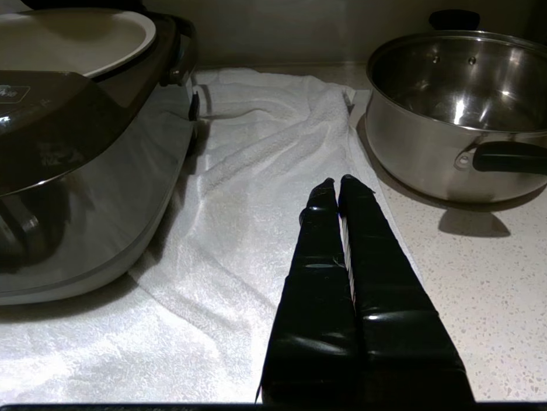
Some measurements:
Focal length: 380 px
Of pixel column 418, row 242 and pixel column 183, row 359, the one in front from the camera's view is pixel column 183, row 359.
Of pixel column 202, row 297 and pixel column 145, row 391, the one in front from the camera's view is pixel column 145, row 391.
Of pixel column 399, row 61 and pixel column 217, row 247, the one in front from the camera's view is pixel column 217, row 247.
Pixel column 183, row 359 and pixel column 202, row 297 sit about 0.056 m from each other.
